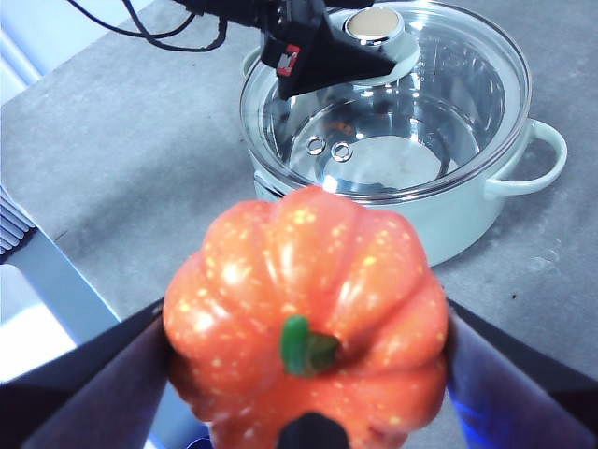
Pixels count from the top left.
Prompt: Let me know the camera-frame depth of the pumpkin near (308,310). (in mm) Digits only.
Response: 97

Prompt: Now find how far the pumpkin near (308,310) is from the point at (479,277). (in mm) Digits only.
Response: 346

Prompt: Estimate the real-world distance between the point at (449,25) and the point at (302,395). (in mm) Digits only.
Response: 387

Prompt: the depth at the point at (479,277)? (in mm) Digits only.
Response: 401

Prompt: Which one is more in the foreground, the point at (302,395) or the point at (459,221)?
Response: point at (302,395)

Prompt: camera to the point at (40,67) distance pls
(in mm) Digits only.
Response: 1050

